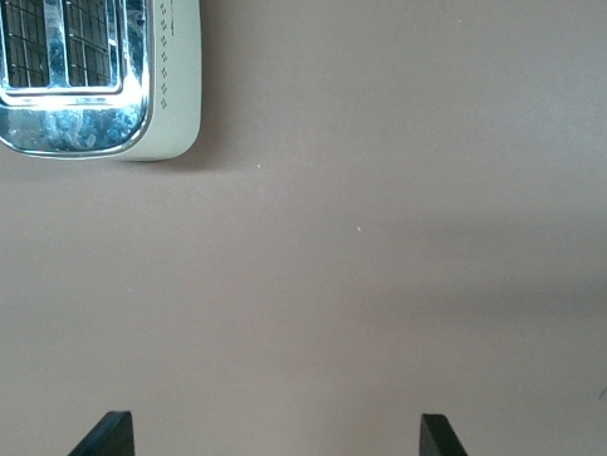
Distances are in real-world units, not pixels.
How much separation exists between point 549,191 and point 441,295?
17.3 cm

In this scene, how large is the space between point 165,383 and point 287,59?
1.406 feet

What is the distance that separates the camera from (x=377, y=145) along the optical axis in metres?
0.570

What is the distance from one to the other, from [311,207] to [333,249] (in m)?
0.057

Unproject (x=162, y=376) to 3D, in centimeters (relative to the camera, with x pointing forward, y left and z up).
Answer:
(62.0, 18.2, -19.2)

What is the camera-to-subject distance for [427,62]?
55.6 centimetres

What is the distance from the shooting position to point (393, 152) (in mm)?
570

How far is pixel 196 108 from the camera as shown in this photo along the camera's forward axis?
538 mm

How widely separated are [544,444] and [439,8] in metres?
0.544

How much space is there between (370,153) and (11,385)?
555 mm

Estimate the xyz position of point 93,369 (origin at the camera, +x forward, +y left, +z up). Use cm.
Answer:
(62.5, 27.4, -18.6)

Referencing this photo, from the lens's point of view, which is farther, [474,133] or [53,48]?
[474,133]

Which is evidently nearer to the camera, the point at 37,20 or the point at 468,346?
the point at 37,20

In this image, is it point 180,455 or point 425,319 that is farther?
point 180,455

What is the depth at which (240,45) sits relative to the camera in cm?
56.6

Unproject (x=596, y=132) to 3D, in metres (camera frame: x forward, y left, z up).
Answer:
(0.553, -0.332, 0.108)

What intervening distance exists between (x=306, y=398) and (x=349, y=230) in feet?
0.734

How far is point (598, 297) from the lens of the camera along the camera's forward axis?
1.884ft

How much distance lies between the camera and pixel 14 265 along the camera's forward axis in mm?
615

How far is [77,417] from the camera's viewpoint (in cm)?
63.4

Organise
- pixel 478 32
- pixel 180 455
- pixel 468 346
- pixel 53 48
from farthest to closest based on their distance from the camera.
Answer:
1. pixel 180 455
2. pixel 468 346
3. pixel 478 32
4. pixel 53 48

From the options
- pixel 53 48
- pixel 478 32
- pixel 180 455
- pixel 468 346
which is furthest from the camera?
pixel 180 455

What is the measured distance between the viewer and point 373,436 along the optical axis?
0.612 meters
